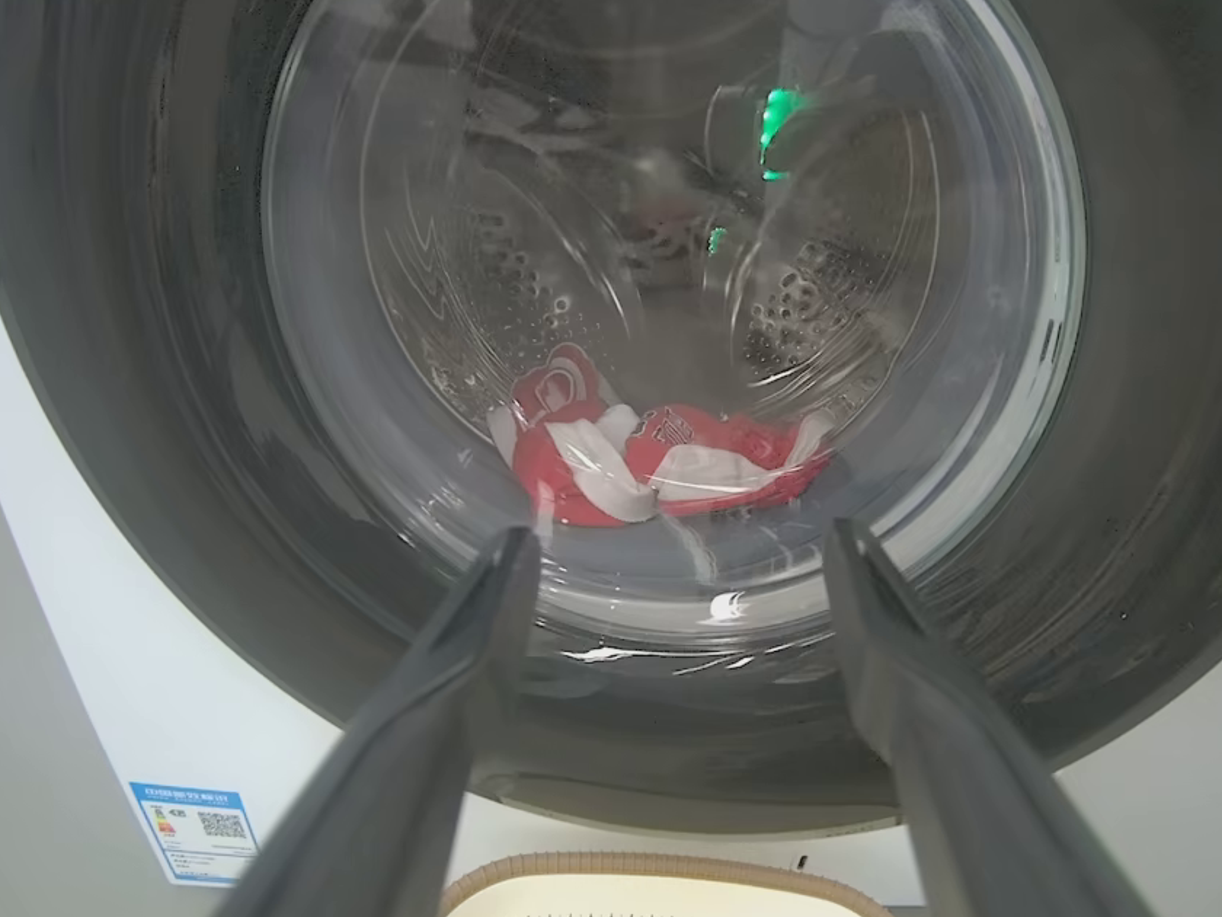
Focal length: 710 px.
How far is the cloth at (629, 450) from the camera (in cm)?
39.5
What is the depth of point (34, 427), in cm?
28.9
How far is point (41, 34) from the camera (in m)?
0.20
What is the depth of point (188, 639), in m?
0.36
